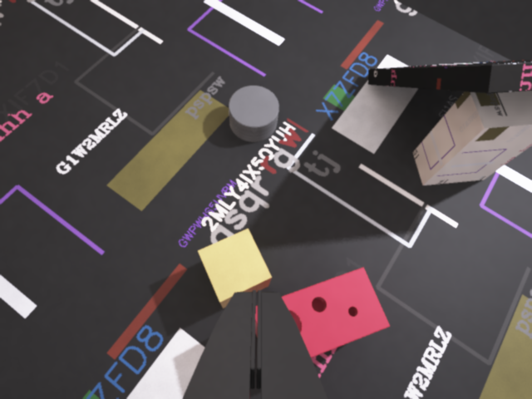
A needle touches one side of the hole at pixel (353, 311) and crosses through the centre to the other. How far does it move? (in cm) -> about 0.6 cm
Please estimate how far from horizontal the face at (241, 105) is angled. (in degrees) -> about 0 degrees
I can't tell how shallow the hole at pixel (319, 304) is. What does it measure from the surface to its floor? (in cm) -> about 1.0 cm
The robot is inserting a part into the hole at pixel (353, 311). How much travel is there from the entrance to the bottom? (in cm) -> about 0.7 cm
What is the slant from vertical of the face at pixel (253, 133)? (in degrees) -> about 0 degrees
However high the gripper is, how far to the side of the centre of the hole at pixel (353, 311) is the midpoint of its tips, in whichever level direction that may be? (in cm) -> about 6.6 cm
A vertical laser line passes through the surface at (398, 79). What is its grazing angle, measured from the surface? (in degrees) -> about 0 degrees
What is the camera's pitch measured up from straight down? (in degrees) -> about 22 degrees
